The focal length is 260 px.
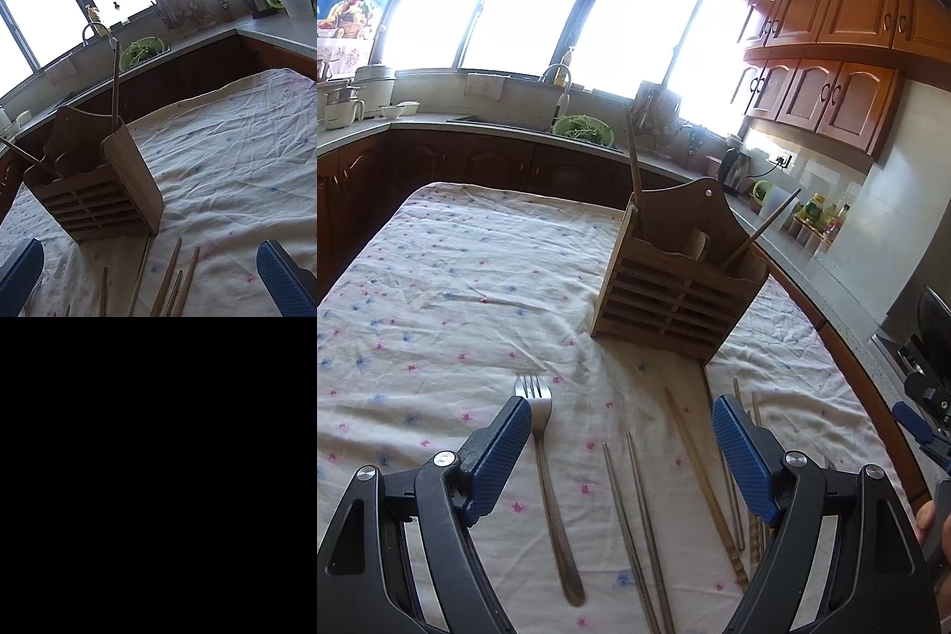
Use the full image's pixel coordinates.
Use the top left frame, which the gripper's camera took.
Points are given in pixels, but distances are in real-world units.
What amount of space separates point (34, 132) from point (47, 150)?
1.254 meters

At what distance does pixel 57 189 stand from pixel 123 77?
1.068 metres

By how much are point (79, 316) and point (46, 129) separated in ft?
4.504

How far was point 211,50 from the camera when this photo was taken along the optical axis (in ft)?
3.936

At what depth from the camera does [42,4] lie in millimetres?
1728

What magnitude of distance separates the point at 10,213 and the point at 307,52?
2.828 ft

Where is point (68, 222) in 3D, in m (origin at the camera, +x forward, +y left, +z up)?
(0.354, 0.130, -0.091)

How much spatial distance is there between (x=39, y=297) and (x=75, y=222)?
0.126 metres

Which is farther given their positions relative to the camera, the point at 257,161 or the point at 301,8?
the point at 301,8

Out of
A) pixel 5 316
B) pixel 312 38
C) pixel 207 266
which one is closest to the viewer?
pixel 5 316

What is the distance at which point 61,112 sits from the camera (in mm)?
331

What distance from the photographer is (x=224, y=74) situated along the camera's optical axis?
125.6 cm

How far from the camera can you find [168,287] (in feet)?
0.822

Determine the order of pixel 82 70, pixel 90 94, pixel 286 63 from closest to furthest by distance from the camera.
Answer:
pixel 286 63, pixel 90 94, pixel 82 70

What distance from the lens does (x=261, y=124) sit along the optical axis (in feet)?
1.400

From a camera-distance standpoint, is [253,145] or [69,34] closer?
[253,145]

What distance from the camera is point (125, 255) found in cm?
31.7

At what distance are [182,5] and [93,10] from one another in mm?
642

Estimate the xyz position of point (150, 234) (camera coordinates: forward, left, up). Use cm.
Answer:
(33.1, 1.0, -9.9)

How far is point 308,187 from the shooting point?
268 mm

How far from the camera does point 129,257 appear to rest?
311 millimetres

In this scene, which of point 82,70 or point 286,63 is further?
point 82,70

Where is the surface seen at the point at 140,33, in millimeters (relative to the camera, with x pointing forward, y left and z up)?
(1667, 119, 868)
